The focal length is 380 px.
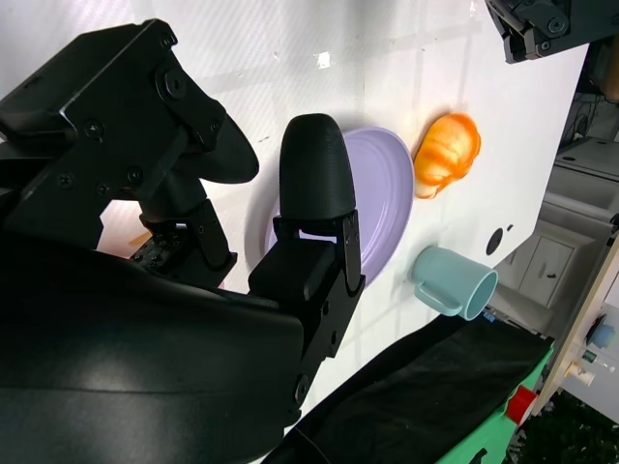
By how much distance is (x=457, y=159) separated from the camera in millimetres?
428

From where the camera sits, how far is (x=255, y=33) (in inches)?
10.30

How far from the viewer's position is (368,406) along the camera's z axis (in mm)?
892

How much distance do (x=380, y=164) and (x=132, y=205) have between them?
24.4cm

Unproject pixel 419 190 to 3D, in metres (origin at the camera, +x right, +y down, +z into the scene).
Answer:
(0.129, -0.053, 0.460)

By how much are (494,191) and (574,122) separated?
2.31 metres

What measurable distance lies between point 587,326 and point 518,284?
14.88 inches

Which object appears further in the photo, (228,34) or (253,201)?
(253,201)

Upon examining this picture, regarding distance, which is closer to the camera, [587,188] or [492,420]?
[492,420]

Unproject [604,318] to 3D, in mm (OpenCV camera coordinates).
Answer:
(1530, 438, 1969)

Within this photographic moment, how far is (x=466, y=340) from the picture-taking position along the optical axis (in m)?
1.06

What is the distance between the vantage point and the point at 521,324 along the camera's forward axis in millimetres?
1166

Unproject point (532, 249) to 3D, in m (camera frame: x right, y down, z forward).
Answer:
(1.125, 0.077, 1.934)

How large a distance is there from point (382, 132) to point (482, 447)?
3.094 feet

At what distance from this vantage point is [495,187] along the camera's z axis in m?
0.63

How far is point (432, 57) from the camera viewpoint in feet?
1.29

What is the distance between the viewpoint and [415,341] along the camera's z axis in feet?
3.42

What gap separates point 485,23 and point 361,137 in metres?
0.23

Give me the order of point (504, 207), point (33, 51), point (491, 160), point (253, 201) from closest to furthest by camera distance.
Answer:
point (33, 51) → point (253, 201) → point (491, 160) → point (504, 207)

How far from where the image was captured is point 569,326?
1912mm

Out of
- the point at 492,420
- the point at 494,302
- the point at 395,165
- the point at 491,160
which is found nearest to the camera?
the point at 395,165

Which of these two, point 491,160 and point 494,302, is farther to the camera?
point 494,302

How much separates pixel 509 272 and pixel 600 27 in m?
2.10
